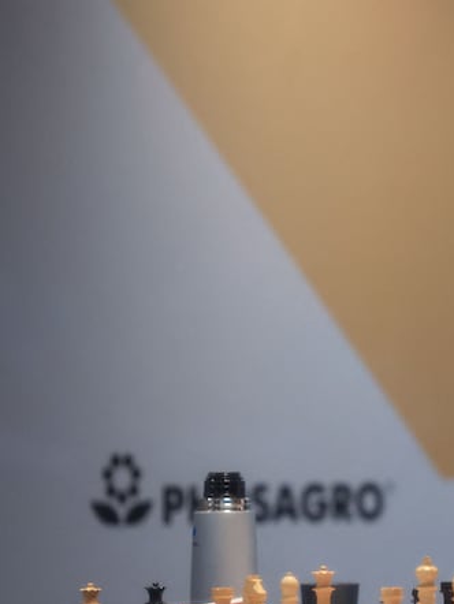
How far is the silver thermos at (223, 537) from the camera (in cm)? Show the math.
Opposite edges: (212, 471), (212, 601)
Real span across the line of sight ~ 16.7 cm
Span in pixels = 601 - 471 = 130 px
Focal length ~ 5100 px
Distance = focal length * real span / span in pixels = 5100 * 16.7 / 130 = 655.2 cm
